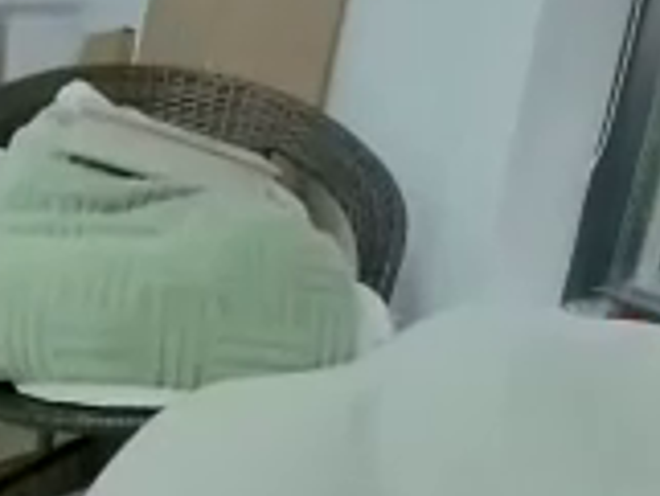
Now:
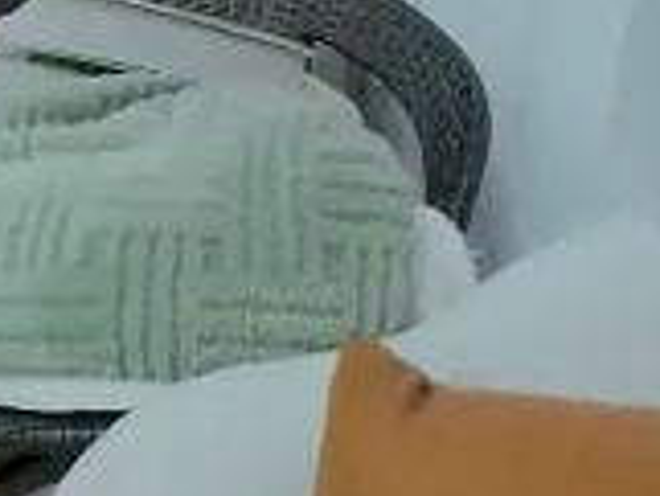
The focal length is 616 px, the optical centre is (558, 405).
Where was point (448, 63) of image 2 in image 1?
[377, 177]
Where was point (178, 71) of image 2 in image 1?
[186, 180]
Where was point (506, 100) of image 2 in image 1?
[419, 203]
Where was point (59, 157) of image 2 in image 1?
[108, 236]
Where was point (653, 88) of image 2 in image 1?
[531, 196]
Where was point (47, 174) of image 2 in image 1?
[103, 247]
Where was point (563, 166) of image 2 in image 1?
[462, 255]
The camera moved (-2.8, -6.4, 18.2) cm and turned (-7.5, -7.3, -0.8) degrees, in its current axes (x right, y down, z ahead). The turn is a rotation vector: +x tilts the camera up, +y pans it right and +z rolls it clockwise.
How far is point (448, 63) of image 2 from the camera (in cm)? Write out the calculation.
Match in image 1: (377, 177)
Lens distortion: too large to triangulate
Estimated depth: about 53.5 cm
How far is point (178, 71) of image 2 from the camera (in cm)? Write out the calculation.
Match in image 1: (186, 180)
Lens distortion: too large to triangulate
Estimated depth: about 37.4 cm
